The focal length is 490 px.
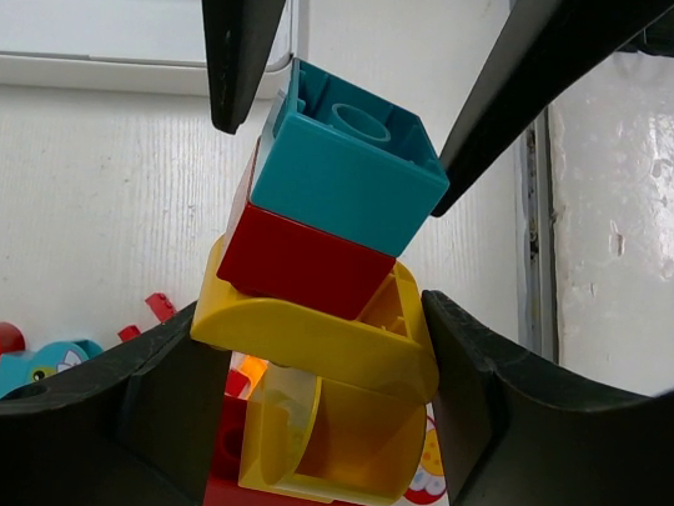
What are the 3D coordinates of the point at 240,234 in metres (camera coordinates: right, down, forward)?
(-0.019, -0.004, 0.094)

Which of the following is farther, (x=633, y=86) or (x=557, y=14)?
(x=633, y=86)

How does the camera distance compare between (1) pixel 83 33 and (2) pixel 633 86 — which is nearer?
(1) pixel 83 33

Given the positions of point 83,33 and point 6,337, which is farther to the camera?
point 83,33

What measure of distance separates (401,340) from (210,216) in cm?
28.3

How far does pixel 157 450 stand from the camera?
92mm

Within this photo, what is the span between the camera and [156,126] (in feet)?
1.22

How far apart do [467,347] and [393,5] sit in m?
0.39

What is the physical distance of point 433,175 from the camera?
0.09m

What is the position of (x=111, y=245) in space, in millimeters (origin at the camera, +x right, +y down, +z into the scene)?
(-165, -6, 359)

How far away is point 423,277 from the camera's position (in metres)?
0.39

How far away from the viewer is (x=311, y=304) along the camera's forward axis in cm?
10.6

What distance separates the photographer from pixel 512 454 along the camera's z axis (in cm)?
6.9

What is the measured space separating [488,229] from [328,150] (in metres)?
0.34

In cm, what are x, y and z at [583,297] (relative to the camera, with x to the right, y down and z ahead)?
(20.3, 3.7, 39.8)

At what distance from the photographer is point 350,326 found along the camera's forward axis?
10.9cm

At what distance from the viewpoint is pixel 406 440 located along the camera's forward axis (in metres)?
0.13

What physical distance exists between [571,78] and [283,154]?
0.05 metres

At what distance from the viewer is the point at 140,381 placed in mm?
84

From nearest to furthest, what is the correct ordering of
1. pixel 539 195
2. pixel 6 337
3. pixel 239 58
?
pixel 239 58, pixel 6 337, pixel 539 195

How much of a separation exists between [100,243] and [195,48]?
0.542 feet

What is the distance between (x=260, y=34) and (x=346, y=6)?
1.099 ft

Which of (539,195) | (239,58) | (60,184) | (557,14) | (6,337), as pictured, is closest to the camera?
(557,14)
